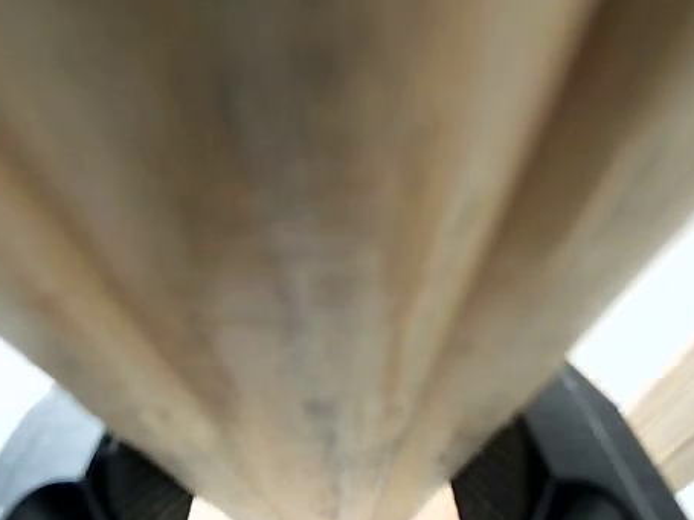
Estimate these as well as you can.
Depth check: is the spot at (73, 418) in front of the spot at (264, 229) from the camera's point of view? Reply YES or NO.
NO
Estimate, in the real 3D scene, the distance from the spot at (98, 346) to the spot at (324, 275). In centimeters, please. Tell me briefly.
Best guess: 2.5 cm.
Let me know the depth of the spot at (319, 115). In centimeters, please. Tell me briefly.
Looks like 3.3 cm.
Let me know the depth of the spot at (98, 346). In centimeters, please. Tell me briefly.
Maybe 4.7 cm.
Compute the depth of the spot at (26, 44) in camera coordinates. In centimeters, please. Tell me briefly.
Roughly 3.0 cm from the viewpoint.
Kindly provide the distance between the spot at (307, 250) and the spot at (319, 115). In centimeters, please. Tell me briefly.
Close to 1.2 cm.
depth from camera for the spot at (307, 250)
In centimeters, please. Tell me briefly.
It's about 4.0 cm away.
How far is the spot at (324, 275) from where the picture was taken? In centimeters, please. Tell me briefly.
Roughly 4.2 cm.
